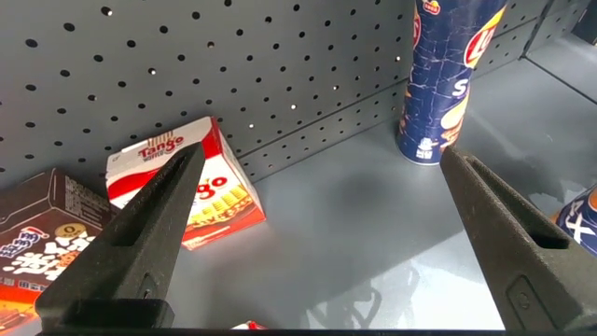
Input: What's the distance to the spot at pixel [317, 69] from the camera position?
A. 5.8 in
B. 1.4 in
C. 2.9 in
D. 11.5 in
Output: D
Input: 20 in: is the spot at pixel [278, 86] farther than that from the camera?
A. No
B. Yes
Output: A
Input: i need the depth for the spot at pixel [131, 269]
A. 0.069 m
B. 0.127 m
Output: A
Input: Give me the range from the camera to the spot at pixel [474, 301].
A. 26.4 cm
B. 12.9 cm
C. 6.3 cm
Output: A
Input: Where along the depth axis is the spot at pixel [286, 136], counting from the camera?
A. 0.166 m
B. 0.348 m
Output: B
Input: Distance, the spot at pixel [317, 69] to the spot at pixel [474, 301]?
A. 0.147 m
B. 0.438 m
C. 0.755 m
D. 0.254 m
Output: D
